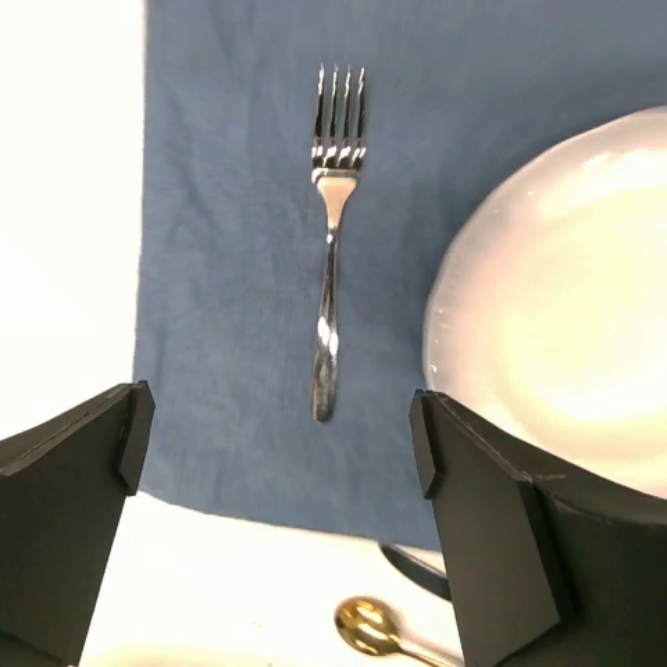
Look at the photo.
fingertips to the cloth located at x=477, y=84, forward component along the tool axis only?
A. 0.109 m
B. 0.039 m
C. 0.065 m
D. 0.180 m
D. 0.180 m
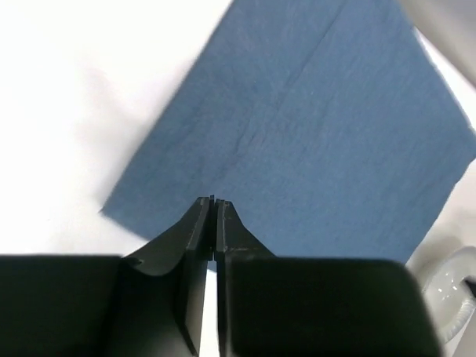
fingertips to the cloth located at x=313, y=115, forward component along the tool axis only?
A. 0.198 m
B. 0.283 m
A. 0.198 m
